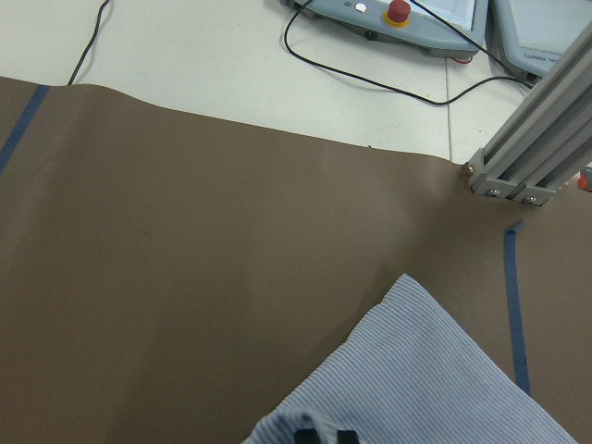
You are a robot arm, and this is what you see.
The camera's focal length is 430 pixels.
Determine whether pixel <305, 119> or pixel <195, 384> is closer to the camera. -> Weighing pixel <305, 119> against pixel <195, 384> for camera distance, the nearer is pixel <195, 384>.
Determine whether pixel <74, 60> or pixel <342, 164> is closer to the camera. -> Weighing pixel <74, 60> against pixel <342, 164> for camera distance, the nearer is pixel <342, 164>.
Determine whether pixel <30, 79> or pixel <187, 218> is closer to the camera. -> Weighing pixel <30, 79> against pixel <187, 218> for camera distance, the nearer is pixel <187, 218>.
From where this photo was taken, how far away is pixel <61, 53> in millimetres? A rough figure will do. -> Measured from the camera, pixel <61, 53> is 510 mm away.
